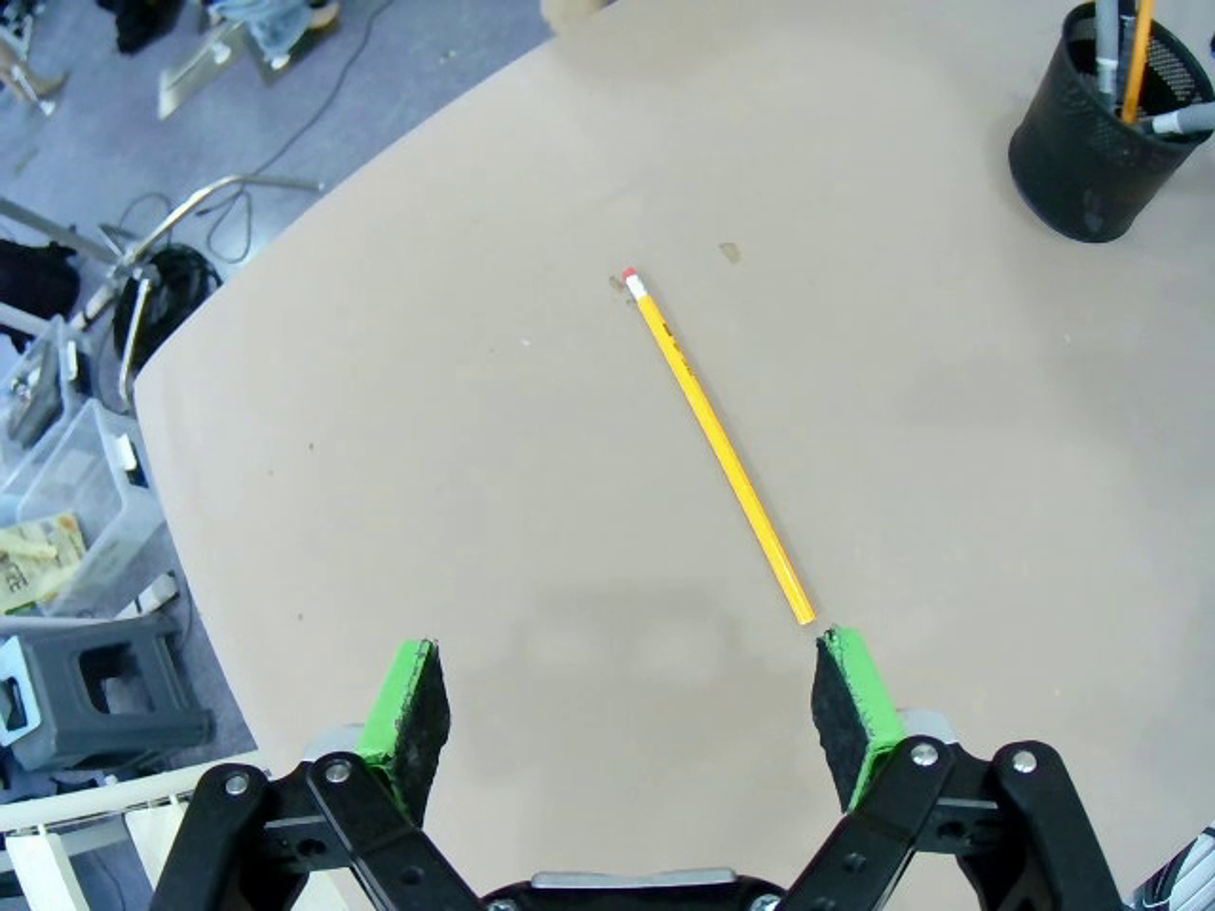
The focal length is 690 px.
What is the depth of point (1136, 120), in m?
0.208
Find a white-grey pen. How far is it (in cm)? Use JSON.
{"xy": [1107, 42], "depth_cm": 19.1}
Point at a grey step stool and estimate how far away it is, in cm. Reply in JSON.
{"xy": [61, 722], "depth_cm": 98.0}
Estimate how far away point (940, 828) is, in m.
0.095
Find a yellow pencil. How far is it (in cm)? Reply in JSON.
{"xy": [648, 304], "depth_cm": 32.2}
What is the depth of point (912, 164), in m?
0.307
